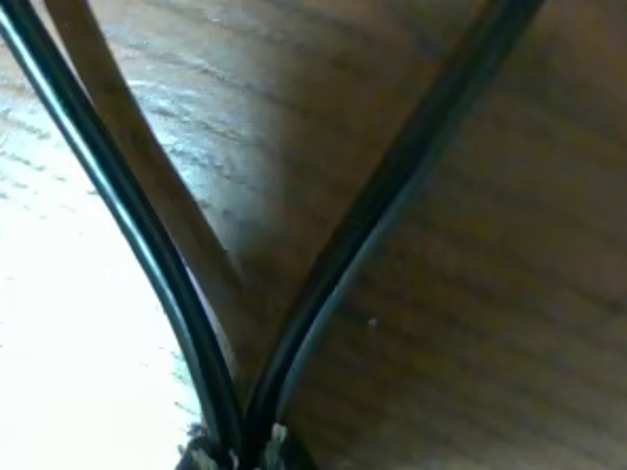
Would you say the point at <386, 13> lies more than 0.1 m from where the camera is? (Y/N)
N
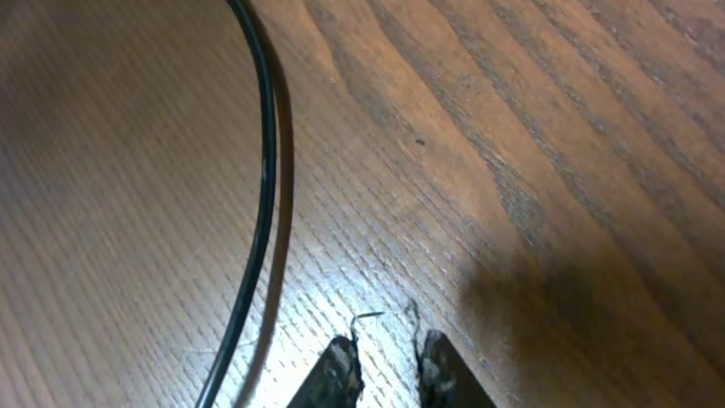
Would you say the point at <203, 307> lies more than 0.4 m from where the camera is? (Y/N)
N
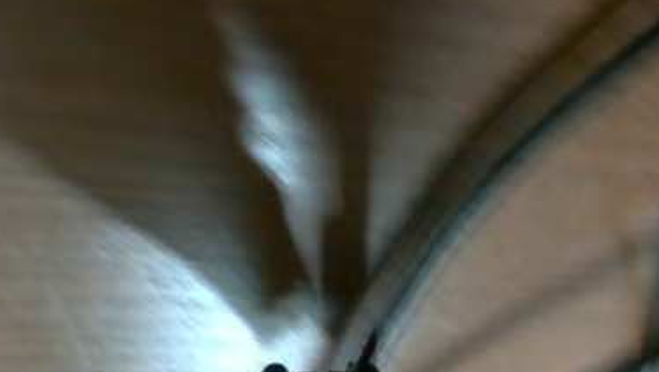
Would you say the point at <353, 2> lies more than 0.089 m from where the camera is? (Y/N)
N
